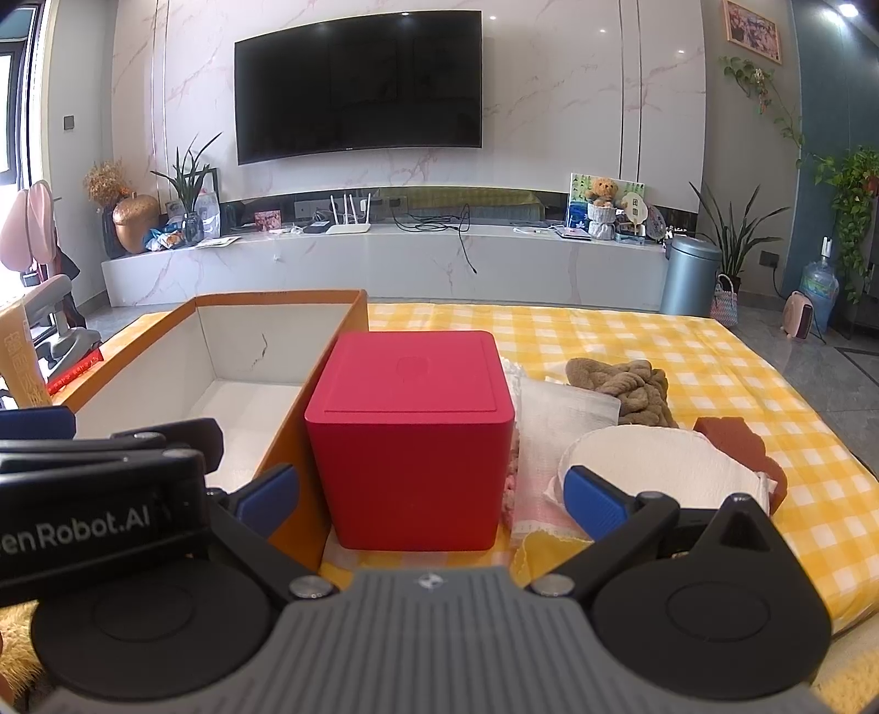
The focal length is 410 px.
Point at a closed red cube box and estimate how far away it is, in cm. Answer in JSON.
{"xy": [412, 434], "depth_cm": 21.3}
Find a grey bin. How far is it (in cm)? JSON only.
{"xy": [690, 275], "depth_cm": 141.9}
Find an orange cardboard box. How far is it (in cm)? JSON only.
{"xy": [330, 352], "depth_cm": 28.2}
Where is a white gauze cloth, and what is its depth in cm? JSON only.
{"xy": [561, 418], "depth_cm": 31.0}
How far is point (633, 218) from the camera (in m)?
1.646
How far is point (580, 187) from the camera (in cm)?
167.5
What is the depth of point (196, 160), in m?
1.668
